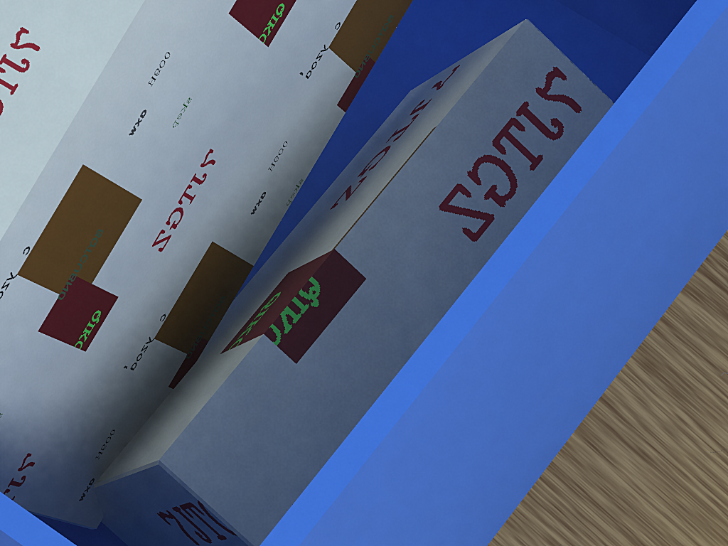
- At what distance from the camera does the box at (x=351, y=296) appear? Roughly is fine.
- around 74 cm
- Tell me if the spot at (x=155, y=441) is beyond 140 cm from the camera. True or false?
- false
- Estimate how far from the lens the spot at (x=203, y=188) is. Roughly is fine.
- around 74 cm
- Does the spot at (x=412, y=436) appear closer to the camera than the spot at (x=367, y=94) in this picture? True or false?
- true
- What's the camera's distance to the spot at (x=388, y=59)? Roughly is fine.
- around 88 cm
